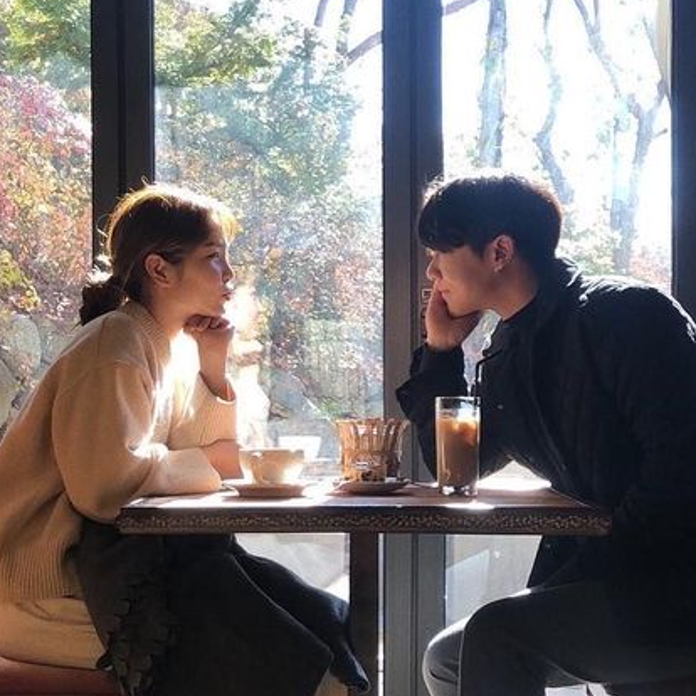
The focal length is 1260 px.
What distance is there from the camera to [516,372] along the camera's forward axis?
2207 millimetres

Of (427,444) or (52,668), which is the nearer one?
(52,668)

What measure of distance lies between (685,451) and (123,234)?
3.43ft

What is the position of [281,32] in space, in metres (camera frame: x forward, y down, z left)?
(2.83, -0.70, 0.15)

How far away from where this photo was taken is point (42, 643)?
2042mm

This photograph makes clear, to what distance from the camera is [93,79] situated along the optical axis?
9.24 feet

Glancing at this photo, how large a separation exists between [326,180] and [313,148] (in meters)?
0.08

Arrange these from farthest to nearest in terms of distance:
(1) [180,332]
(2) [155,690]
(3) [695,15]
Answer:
(3) [695,15]
(1) [180,332]
(2) [155,690]

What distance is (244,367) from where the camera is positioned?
9.18 ft

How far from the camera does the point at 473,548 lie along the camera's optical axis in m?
2.78

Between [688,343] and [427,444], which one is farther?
[427,444]

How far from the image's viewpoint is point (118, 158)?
9.22 feet

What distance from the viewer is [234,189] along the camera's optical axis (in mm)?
2817

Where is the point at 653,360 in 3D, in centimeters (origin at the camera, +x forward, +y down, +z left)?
(201, 2, -49)

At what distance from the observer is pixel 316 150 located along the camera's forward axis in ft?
9.25

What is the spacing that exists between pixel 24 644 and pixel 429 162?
4.46 feet

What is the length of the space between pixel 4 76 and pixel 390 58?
33.7 inches

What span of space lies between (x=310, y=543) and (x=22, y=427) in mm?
961

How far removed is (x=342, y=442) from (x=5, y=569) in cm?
59

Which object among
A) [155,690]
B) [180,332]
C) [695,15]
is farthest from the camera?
[695,15]

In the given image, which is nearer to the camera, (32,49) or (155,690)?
(155,690)

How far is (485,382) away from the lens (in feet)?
7.58

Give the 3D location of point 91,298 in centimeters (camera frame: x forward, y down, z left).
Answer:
(223, -9, 45)
